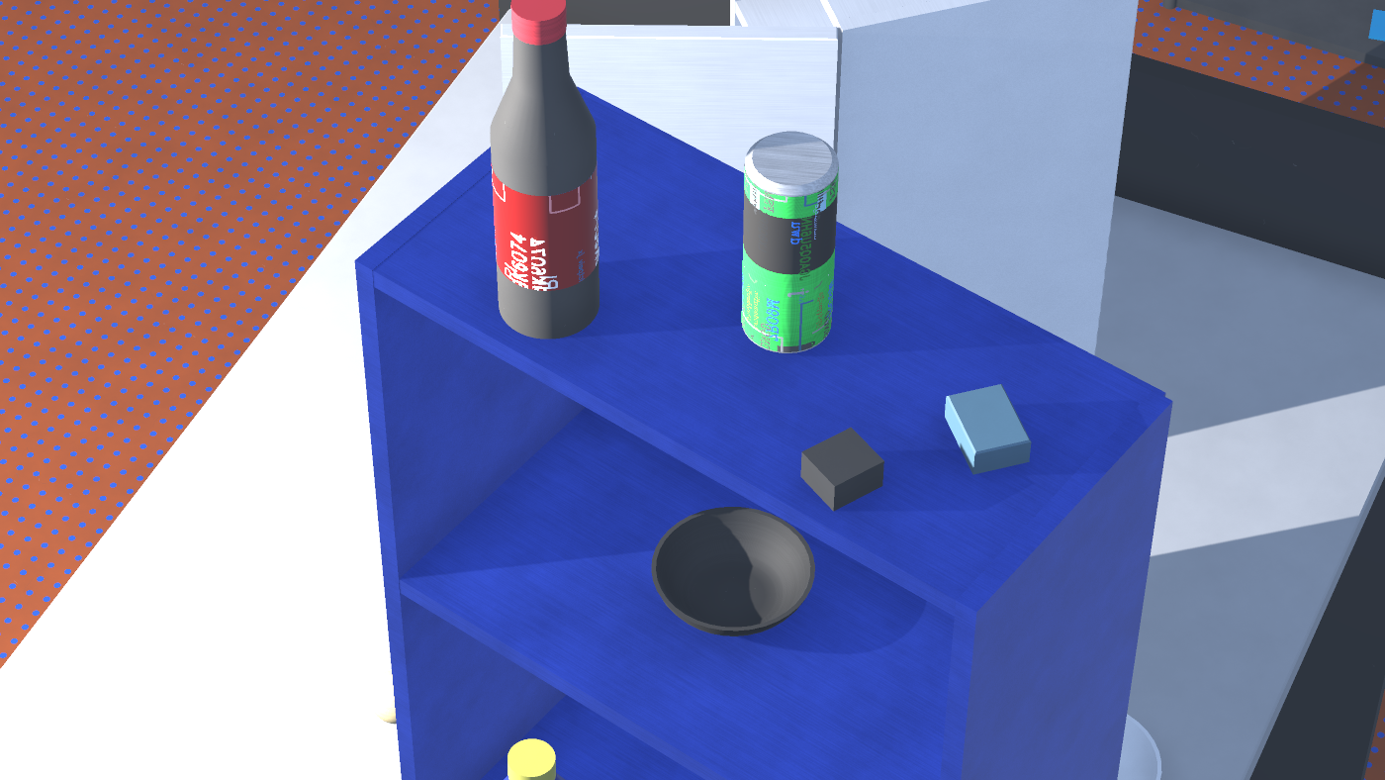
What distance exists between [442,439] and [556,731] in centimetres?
38.3

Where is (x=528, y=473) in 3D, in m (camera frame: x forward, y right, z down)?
(2.399, -0.110, 0.056)

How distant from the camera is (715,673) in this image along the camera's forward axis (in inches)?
89.79

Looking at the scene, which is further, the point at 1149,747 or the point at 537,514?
the point at 1149,747

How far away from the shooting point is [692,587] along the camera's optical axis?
2.33 metres

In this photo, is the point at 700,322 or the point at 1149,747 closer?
the point at 700,322

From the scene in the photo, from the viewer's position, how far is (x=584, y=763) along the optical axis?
2.58m

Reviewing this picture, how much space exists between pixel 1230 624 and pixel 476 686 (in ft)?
1.95

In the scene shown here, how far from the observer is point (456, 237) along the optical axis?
2150 mm

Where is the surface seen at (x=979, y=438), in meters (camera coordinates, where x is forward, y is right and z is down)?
(2.012, 0.162, 0.027)

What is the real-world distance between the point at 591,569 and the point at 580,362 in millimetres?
295

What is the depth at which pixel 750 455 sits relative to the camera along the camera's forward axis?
202.7 cm

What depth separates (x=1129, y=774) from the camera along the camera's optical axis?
2586 millimetres

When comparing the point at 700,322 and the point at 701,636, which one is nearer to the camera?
the point at 700,322

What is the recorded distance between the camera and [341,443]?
2.82 metres

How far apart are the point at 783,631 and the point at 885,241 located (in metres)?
0.39

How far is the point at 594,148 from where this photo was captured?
6.598 feet
